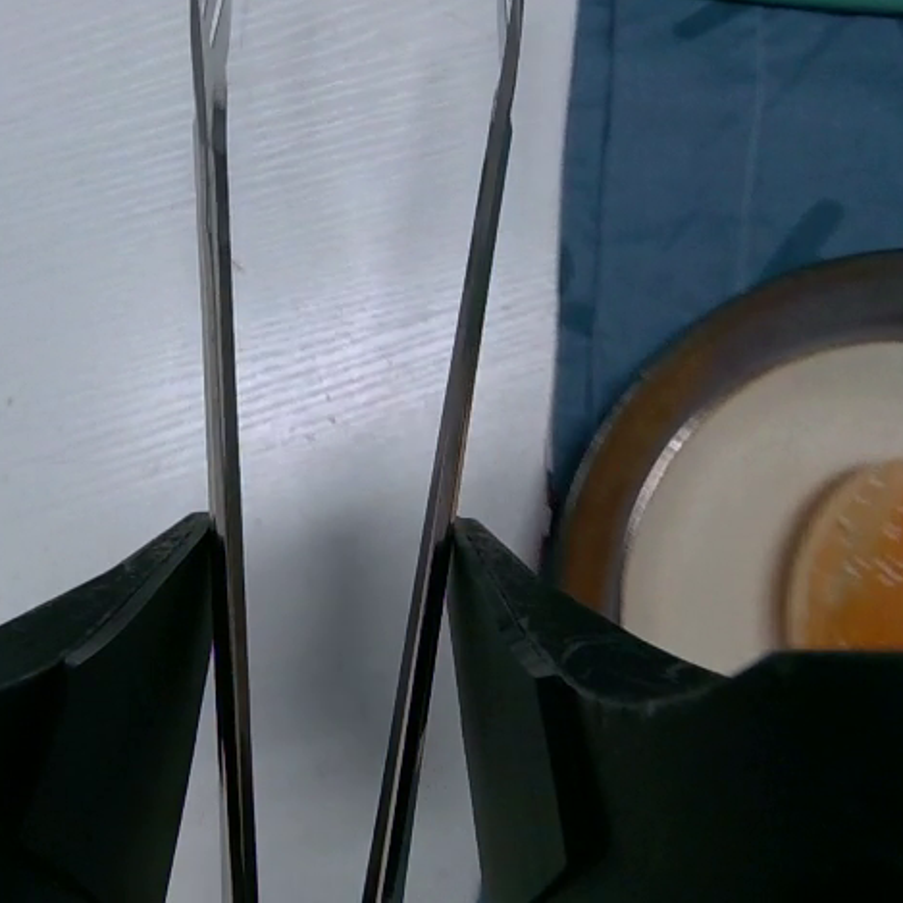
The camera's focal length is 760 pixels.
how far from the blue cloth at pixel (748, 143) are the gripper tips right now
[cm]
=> approximately 21.7 centimeters
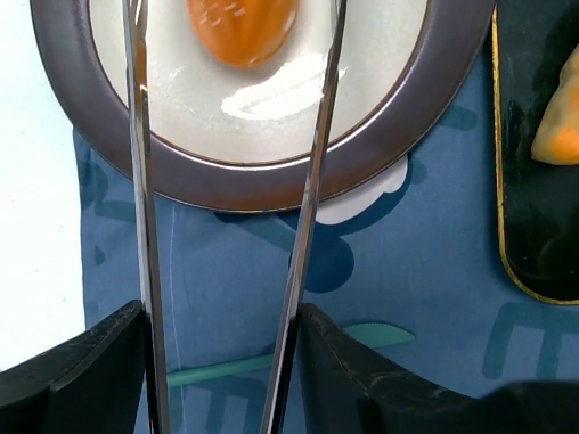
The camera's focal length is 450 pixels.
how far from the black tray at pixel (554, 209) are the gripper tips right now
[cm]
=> approximately 18.9 centimeters
